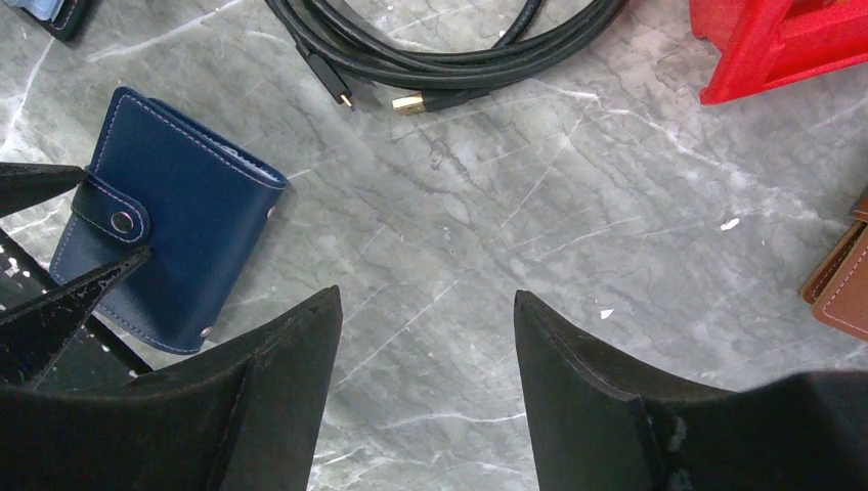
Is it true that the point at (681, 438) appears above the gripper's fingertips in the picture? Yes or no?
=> No.
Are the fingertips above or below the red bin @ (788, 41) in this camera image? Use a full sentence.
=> In the camera image, the fingertips are below the red bin @ (788, 41).
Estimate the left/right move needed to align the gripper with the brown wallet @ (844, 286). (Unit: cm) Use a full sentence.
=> The left/right gap between the gripper fingers and the brown wallet @ (844, 286) measures 17.2 cm to the right.
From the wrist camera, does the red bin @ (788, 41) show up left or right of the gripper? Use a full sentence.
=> To bring the tool in line with the red bin @ (788, 41), nudge it right.
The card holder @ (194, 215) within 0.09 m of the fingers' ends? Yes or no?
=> no
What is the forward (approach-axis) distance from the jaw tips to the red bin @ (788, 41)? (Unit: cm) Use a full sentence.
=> Depth-wise, along the approach, the red bin @ (788, 41) lies in front of the fingers by 5.1 cm.
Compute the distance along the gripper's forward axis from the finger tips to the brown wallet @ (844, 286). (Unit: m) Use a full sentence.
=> Ignoring sideways offset, the brown wallet @ (844, 286) is ahead of the fingertips along the gripper's axis by 0.022 m.
